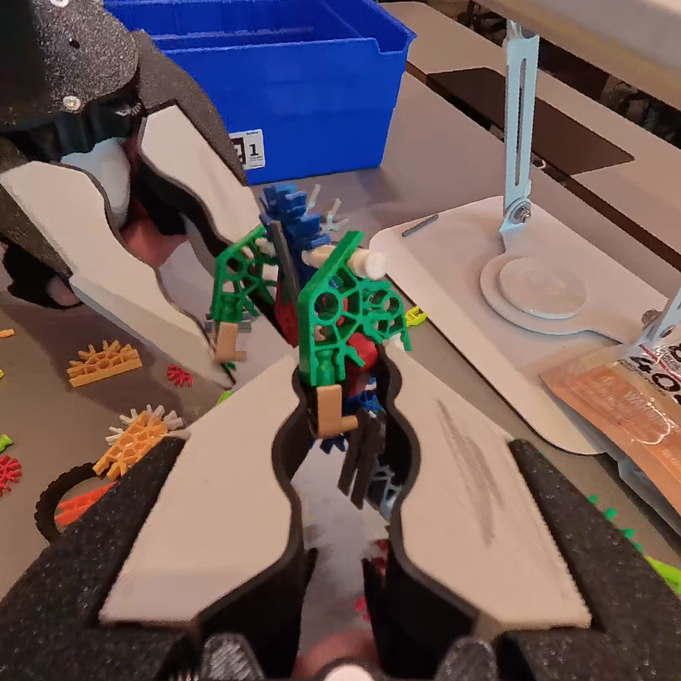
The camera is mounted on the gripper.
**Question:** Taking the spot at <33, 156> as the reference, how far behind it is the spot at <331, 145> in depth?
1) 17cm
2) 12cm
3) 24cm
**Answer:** 3) 24cm

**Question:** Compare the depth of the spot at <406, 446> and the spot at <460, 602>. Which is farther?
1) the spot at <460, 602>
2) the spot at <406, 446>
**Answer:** 2) the spot at <406, 446>

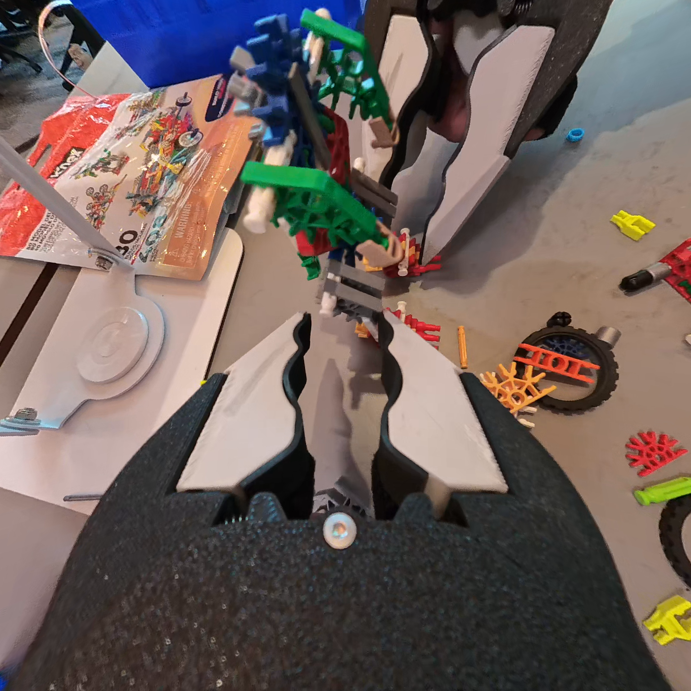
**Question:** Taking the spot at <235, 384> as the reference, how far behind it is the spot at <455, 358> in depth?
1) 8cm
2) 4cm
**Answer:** 1) 8cm

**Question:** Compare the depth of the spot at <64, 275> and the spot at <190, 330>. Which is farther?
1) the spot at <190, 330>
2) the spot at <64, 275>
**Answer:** 2) the spot at <64, 275>

